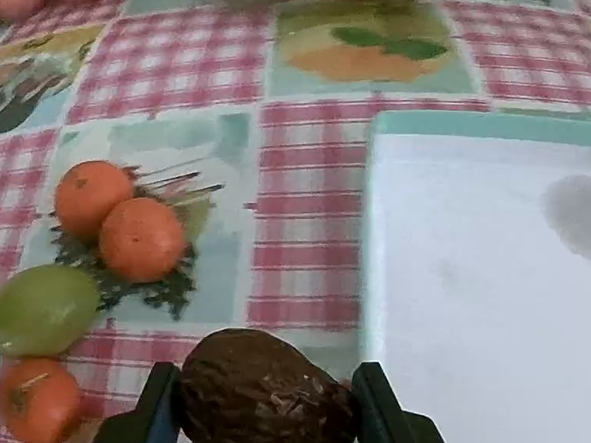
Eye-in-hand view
The orange at (142, 244) is roughly 35 mm across.
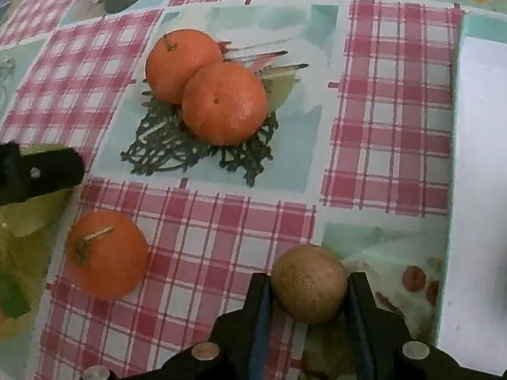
The small round brown fruit at (307, 276) is roughly 26 mm across.
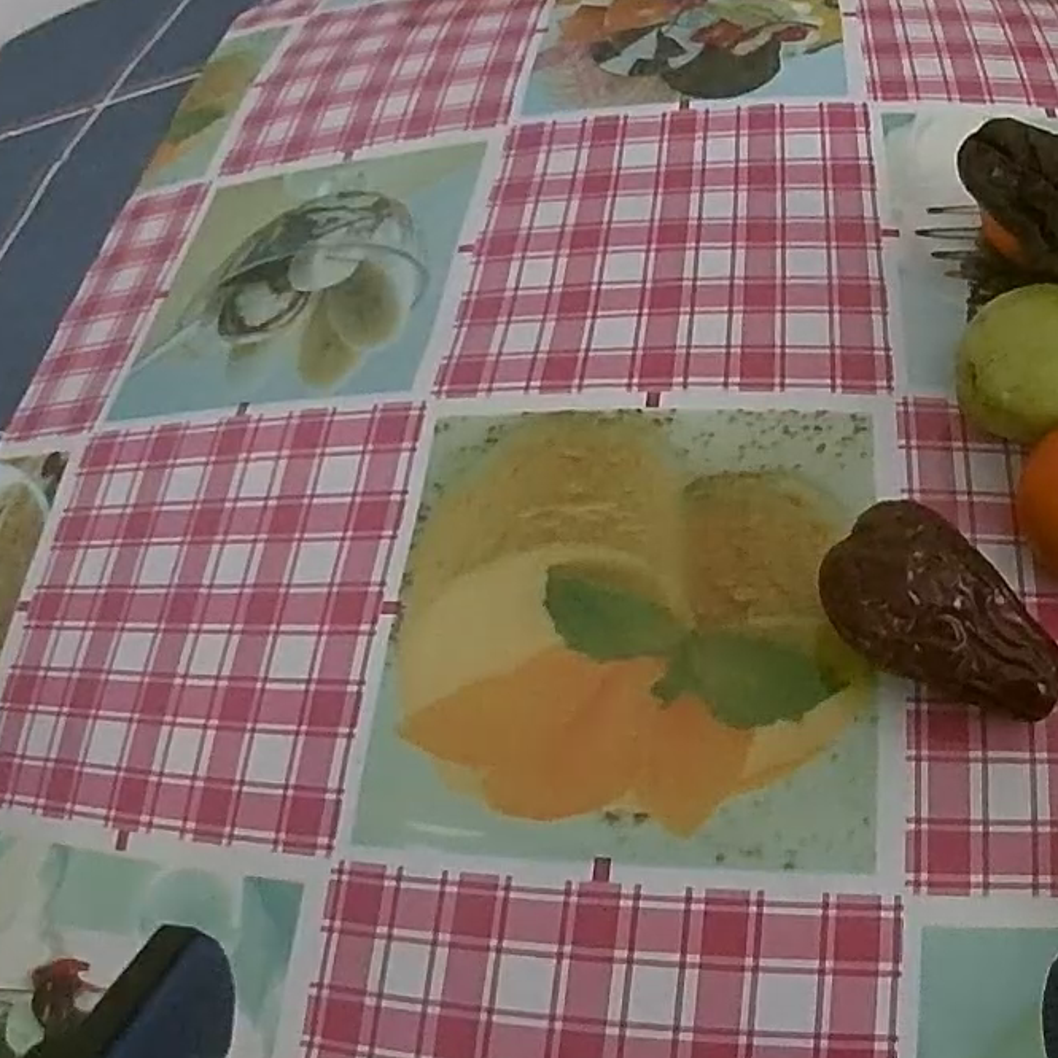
The wrinkled dark fruit at (909, 587) is roughly 28 mm across.
